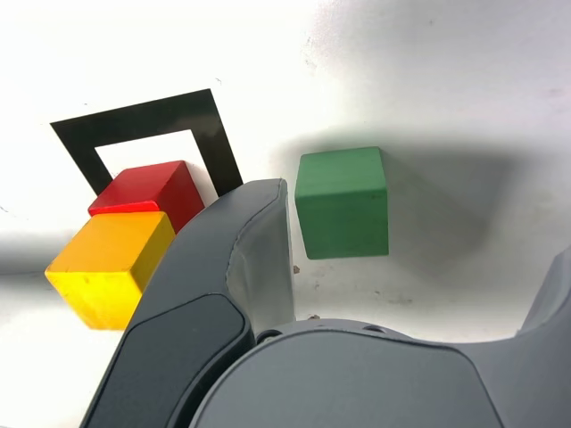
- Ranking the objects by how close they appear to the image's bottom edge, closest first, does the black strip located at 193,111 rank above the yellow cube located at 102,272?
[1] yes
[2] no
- 2
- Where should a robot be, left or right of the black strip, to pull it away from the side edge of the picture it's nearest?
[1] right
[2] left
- 1
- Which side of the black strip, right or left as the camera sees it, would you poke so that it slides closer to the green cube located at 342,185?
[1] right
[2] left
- 2
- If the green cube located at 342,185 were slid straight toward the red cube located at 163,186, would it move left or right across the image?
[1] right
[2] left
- 2
